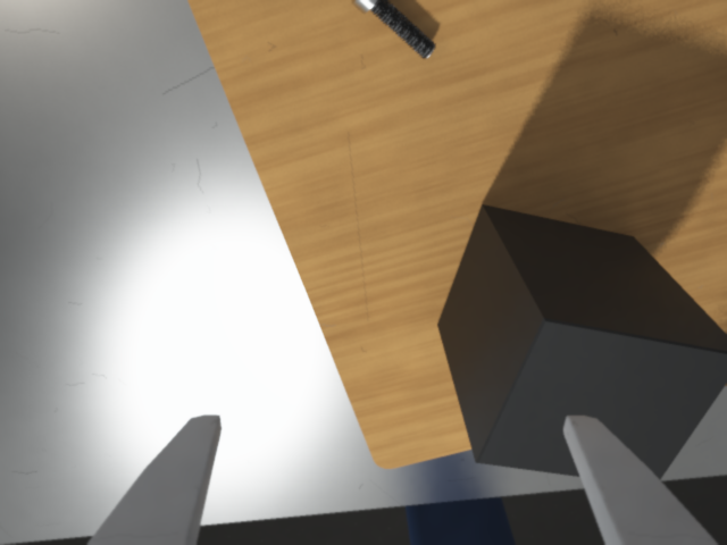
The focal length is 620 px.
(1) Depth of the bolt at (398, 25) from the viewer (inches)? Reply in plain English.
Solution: The bolt at (398, 25) appears at a camera distance of 9 in.
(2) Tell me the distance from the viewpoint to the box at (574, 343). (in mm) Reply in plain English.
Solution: The box at (574, 343) lies at roughly 215 mm from the camera.
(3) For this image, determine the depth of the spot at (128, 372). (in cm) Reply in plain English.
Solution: The spot at (128, 372) has a depth from the camera of 33 cm.
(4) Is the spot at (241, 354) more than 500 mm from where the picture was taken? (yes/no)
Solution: no
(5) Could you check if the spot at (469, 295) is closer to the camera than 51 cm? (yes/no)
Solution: yes
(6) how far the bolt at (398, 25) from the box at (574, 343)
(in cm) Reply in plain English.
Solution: Between the bolt at (398, 25) and the box at (574, 343), the distance is 14 cm.
